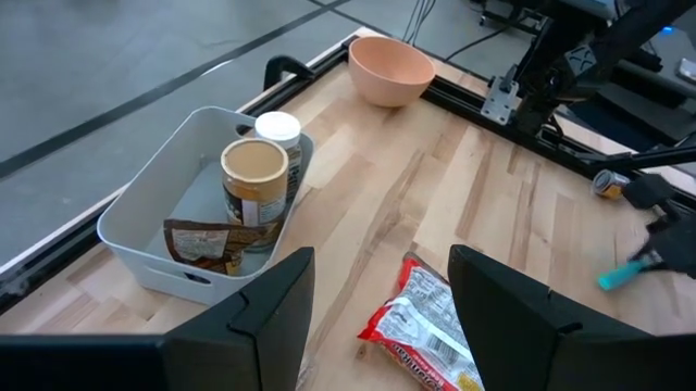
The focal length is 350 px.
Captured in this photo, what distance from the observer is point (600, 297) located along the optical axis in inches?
17.59

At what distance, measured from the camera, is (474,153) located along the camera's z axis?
58.8 cm

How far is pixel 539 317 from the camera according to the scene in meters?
0.063

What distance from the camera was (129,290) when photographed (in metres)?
0.325

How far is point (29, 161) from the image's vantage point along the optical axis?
4.600 feet

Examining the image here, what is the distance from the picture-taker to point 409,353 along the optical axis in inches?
12.26

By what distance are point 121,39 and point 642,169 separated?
8.353 ft

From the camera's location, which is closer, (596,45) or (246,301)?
(246,301)

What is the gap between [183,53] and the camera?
2104mm

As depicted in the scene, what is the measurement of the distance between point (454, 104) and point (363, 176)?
0.895 feet

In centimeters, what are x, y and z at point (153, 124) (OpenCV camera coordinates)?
(-94.4, -35.8, 167.3)

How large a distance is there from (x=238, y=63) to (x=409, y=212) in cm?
203.5

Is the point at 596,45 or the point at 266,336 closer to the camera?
the point at 266,336

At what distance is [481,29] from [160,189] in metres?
3.582

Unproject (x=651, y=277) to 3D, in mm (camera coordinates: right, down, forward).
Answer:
(425, 111, 492)

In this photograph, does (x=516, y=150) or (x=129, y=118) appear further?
(x=129, y=118)

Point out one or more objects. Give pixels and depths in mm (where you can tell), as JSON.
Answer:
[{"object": "bin", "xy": [164, 212]}, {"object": "bowl", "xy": [390, 67], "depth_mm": 641}]

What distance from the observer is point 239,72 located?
2094mm
